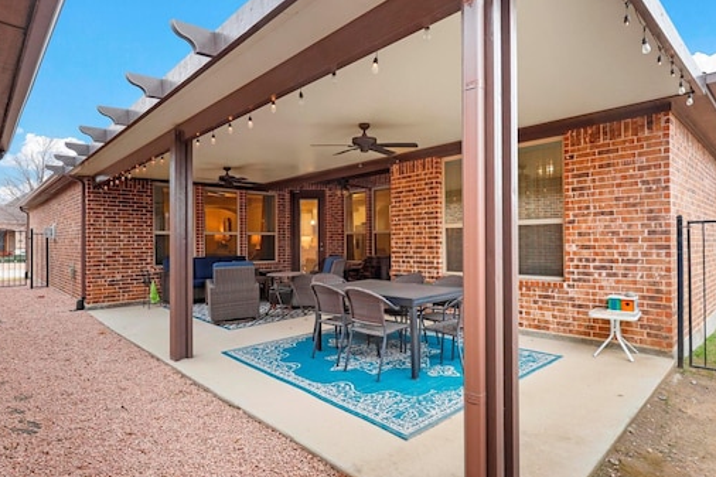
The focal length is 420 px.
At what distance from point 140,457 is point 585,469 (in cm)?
250

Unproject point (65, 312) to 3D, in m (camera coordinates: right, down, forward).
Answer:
(-5.12, 1.29, 7.78)

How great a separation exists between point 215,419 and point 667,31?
412cm

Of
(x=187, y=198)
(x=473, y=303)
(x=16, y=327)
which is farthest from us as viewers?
(x=16, y=327)

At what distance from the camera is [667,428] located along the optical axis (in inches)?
107

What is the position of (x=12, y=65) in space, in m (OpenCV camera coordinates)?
(-2.59, -1.30, 3.34)

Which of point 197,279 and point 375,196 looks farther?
point 375,196

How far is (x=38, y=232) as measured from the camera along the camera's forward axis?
13.4 metres

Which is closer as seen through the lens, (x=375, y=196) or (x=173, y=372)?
(x=173, y=372)

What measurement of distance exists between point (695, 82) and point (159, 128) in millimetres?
5337

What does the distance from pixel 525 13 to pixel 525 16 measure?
0.03 metres

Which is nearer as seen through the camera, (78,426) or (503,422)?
(503,422)

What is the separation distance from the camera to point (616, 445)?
2485mm

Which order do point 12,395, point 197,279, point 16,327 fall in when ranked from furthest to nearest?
point 197,279
point 16,327
point 12,395

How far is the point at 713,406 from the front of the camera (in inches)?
119

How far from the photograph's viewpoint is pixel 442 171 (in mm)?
6249

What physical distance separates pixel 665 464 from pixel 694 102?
3370mm

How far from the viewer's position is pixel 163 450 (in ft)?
8.58

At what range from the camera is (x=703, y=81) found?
3446mm

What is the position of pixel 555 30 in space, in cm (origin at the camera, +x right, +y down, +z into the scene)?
(131, -138, 265)

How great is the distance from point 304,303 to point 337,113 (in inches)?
101

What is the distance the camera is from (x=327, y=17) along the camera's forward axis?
8.22 ft

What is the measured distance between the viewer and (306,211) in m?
10.8
